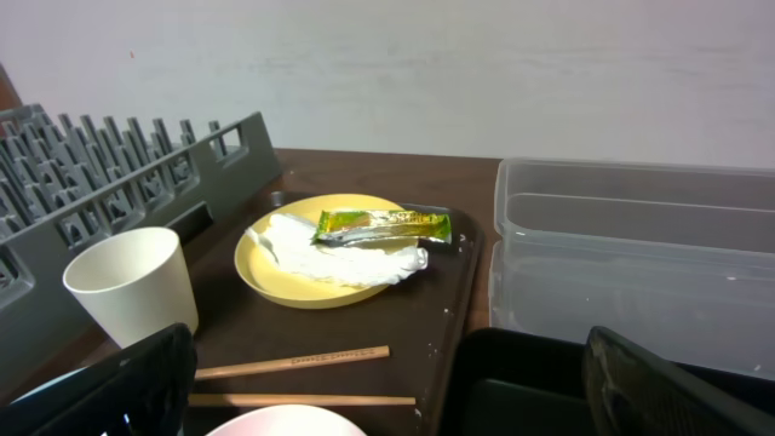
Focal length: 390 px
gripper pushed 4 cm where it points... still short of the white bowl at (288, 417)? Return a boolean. True
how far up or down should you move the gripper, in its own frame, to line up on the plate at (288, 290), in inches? The TCP, moving up or down in the tool frame to center on the plate at (288, 290), needs to go 5.6 in down.
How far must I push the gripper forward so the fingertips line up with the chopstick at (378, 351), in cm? 15.5 cm or so.
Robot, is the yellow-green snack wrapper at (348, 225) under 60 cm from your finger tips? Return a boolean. True
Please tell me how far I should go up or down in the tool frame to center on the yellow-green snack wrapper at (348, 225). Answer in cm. It's 9.8 cm down.
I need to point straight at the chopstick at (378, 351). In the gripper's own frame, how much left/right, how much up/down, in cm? The gripper should go 0.5 cm left and 14.5 cm down.
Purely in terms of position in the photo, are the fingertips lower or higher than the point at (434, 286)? The fingertips are lower in the photo.
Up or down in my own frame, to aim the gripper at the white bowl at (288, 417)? It's down.
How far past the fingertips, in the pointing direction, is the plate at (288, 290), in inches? Approx. 9.0 in.
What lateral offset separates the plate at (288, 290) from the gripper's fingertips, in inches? It's 3.5 in left.
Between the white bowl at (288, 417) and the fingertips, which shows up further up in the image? In the image, the fingertips appear further up.
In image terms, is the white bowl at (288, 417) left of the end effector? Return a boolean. True
